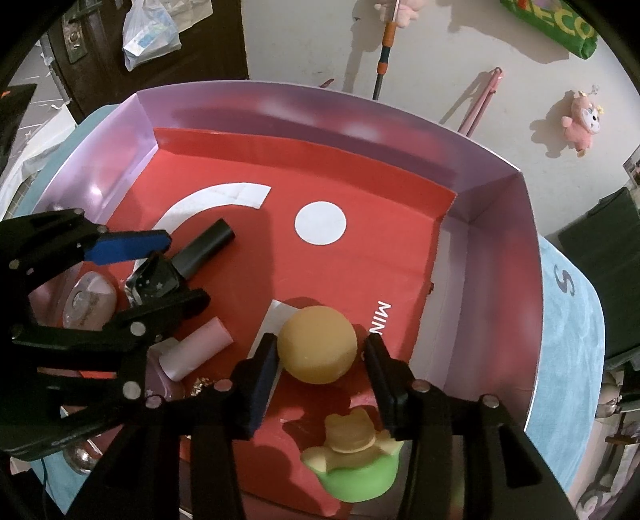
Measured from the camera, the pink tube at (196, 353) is 109 millimetres away.
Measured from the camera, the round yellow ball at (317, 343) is 109 millimetres away.
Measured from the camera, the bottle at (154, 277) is 116 millimetres away.
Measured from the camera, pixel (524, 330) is 77 millimetres away.
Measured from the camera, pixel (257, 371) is 89 millimetres away.
